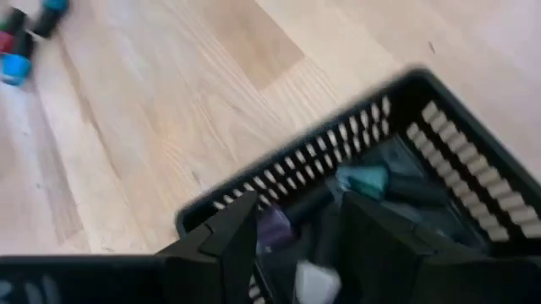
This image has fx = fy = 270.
In the wrist camera image, pointing straight at the purple bottle at pixel column 272, row 228 requires the gripper to move down.
Measured from the fingertips, the teal bottle at pixel column 363, row 179 is seventy-six millimetres away.
Horizontally, the purple bottle at pixel column 272, row 228 is offset from the gripper to the left.
Along the gripper's pointing direction, the purple bottle at pixel column 272, row 228 lies ahead of the fingertips by forty-four millimetres.
